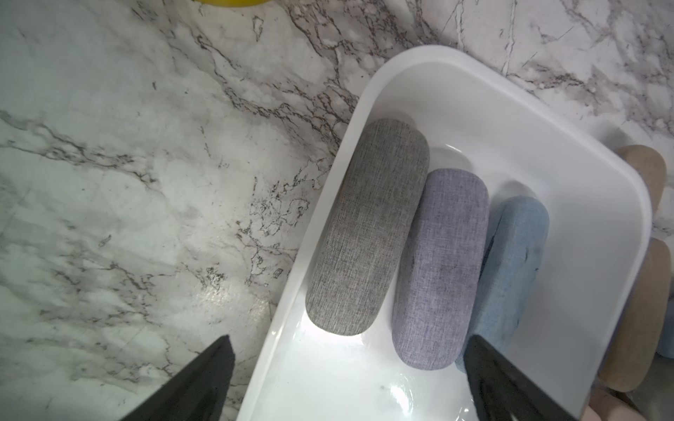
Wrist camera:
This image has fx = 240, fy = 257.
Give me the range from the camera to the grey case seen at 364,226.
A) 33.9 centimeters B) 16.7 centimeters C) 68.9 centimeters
B
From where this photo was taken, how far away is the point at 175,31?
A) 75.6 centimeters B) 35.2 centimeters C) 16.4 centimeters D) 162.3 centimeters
C
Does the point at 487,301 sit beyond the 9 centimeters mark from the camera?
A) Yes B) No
A
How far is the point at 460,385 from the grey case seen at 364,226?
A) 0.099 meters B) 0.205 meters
B
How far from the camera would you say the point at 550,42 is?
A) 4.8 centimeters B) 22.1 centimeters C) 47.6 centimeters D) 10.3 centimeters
B
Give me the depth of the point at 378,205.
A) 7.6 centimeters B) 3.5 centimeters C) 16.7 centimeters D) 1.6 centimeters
C
